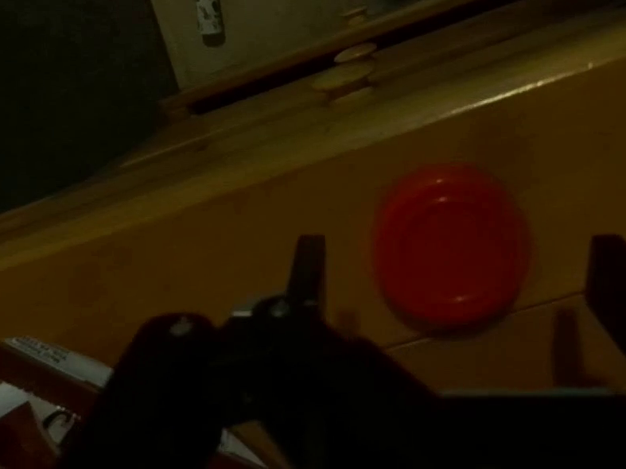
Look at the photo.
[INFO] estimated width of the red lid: 5.7 centimeters
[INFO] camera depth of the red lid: 20.3 centimeters
